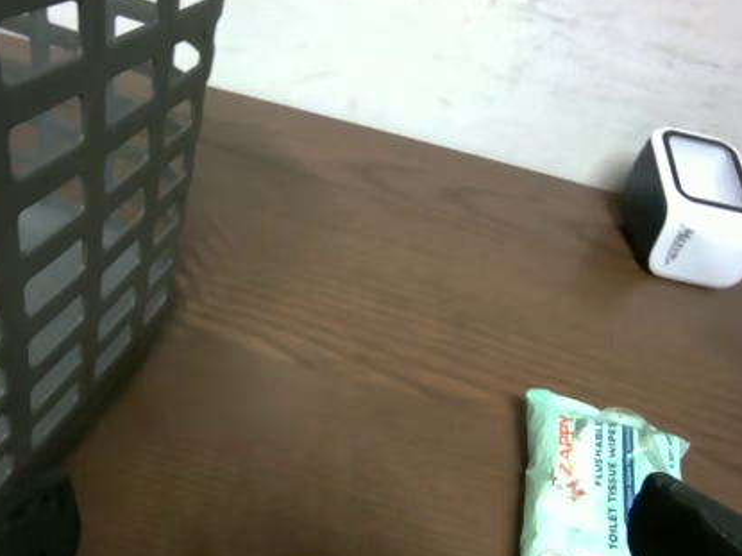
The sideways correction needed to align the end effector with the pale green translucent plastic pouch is 120mm to the right.
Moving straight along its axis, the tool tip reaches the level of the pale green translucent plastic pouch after 148mm.
